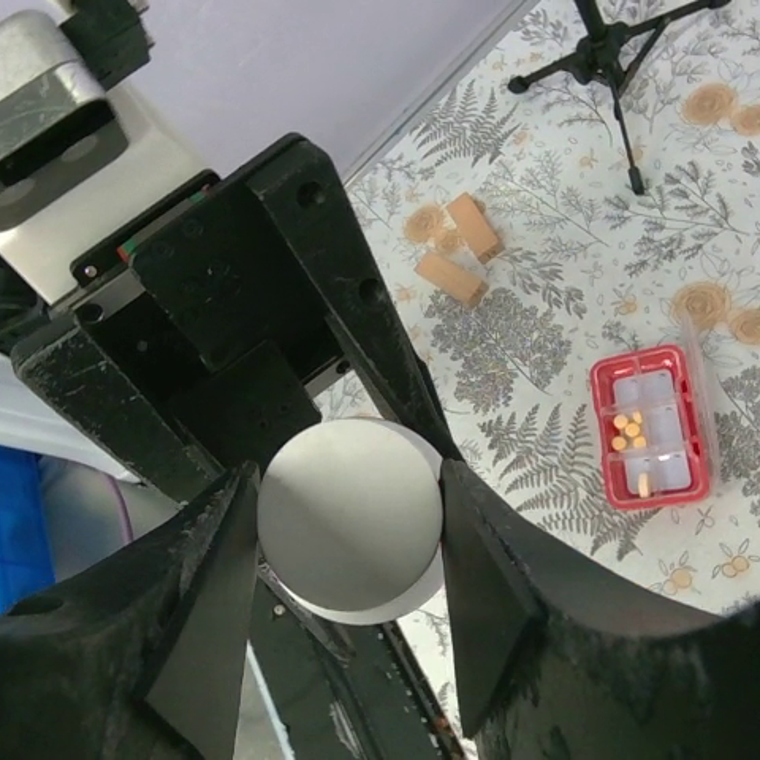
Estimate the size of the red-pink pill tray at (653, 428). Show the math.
True size ≈ 11.3 cm
Opposite edges: (639, 350), (661, 505)
Apparent size = √((661 - 639)² + (505 - 350)²) = 157 px
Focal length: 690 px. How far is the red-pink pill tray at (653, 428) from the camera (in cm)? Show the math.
Depth = focal length · true size / apparent size = 690 · 11.3 / 157 = 49.7 cm
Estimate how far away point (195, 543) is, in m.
0.10
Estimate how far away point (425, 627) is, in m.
0.54
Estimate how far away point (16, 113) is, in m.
0.14
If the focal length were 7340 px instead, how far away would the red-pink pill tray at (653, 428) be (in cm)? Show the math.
Depth = focal length · true size / apparent size = 7340 · 11.3 / 157 = 528.3 cm
